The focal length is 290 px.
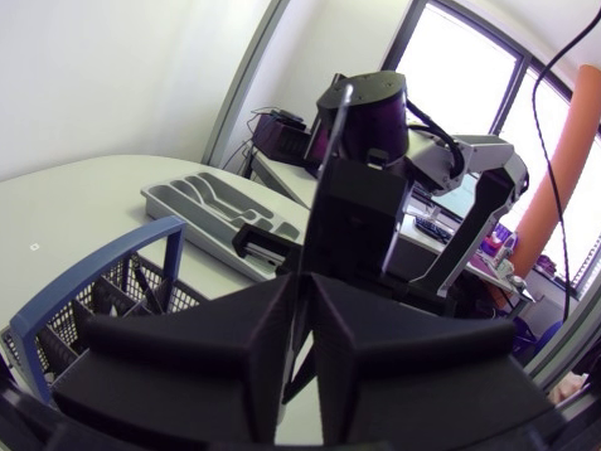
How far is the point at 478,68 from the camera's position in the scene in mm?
1898

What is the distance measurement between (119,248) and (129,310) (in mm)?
99

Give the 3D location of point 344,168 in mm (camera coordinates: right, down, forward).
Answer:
(24, -31, 152)

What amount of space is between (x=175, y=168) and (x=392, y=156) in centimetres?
85.4

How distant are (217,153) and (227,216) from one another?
399 millimetres

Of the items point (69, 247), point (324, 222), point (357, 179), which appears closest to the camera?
point (357, 179)

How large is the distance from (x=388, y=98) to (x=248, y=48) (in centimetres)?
91.0

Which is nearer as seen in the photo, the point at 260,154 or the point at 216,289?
the point at 216,289

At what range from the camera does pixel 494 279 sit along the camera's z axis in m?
1.381

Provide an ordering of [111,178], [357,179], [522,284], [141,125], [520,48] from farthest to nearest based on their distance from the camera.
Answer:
1. [520,48]
2. [522,284]
3. [141,125]
4. [111,178]
5. [357,179]

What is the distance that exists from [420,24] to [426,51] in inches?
9.97

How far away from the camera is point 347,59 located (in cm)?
192.4

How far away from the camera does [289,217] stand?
0.940 m

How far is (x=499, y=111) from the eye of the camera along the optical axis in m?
1.975

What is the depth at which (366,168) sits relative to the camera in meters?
0.151

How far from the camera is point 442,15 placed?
1.766m

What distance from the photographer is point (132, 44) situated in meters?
0.602

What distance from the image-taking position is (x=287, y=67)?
1.828m

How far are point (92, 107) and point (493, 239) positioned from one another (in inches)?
98.86

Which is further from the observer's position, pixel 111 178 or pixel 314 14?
pixel 314 14

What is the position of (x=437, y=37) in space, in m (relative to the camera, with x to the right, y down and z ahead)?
(1.202, -1.603, 1.865)

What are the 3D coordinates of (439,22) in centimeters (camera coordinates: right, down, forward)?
(122.3, -174.5, 180.3)

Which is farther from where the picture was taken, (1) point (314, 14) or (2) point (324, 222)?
(1) point (314, 14)
